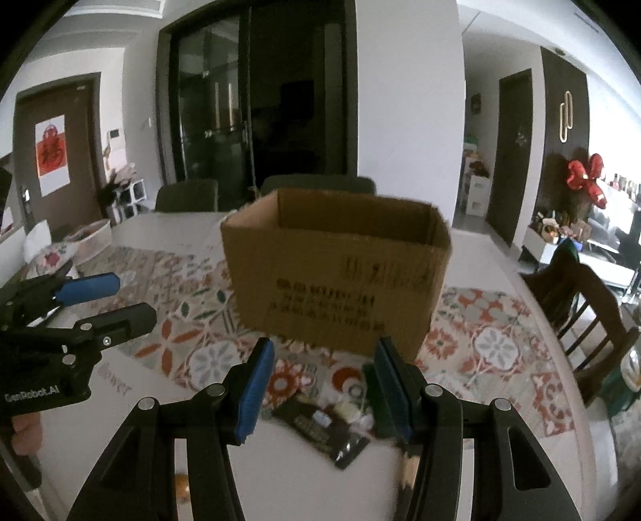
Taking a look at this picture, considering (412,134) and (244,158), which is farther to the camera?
(244,158)

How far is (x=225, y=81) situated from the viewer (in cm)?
122.5

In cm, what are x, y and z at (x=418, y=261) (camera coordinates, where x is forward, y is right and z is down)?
(19.4, 7.8, -1.2)

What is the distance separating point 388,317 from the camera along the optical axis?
23.5 centimetres

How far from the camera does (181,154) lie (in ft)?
5.132

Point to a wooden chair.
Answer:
[590, 302]

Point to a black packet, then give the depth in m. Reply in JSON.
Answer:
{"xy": [321, 425], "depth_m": 0.199}

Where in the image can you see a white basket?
[92, 241]

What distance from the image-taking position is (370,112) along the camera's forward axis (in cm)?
110.8

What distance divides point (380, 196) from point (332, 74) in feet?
4.596

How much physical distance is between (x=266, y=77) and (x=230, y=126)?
0.428m

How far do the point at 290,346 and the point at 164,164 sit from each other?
2.017 m

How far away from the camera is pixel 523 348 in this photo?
0.262 meters

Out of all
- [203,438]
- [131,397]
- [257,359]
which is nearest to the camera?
[203,438]

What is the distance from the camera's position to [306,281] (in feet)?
0.793

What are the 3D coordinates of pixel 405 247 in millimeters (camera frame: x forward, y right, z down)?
(191, 65, -23)

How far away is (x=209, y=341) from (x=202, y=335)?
1.9 centimetres

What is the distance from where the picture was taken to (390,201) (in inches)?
12.30

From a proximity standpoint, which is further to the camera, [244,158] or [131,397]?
[244,158]

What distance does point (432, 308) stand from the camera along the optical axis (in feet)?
0.705
